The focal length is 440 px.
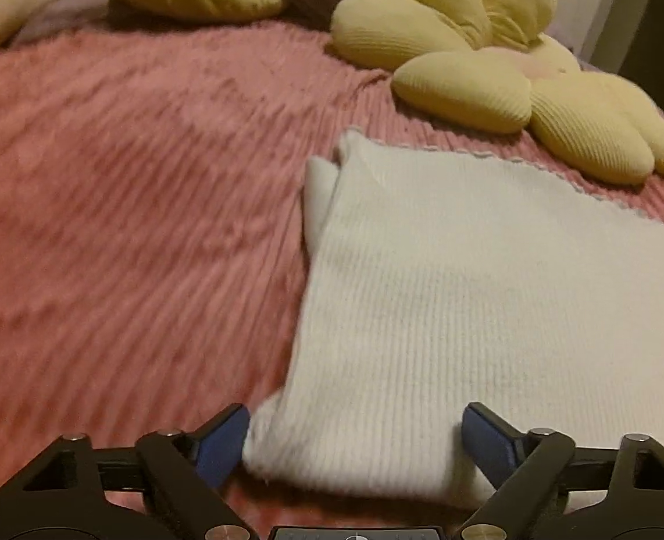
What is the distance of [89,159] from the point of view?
0.965 feet

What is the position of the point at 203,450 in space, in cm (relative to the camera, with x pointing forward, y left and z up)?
(10.6, 3.5, -4.7)

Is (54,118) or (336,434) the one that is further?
(54,118)

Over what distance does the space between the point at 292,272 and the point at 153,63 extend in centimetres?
38.3

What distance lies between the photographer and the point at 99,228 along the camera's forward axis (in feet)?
0.821

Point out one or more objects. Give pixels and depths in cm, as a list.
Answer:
- yellow flower-shaped cushion [516,77]: 42.5 cm
- white knit garment [499,304]: 20.6 cm
- pink bedspread [92,223]: 25.1 cm

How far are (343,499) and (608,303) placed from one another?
19.6 cm

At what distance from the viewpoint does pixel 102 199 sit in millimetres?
268

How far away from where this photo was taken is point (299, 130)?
360 mm

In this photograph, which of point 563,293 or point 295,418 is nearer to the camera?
point 295,418

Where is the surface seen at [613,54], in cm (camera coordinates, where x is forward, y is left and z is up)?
(285.9, -238.4, 194.0)

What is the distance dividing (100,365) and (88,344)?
16mm

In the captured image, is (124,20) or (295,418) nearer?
(295,418)

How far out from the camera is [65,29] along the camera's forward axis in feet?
1.768

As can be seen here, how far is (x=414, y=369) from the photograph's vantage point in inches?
6.59

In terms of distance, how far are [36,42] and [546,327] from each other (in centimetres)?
78.3

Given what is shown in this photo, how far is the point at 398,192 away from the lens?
267 mm

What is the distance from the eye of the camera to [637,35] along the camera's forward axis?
260.6 centimetres
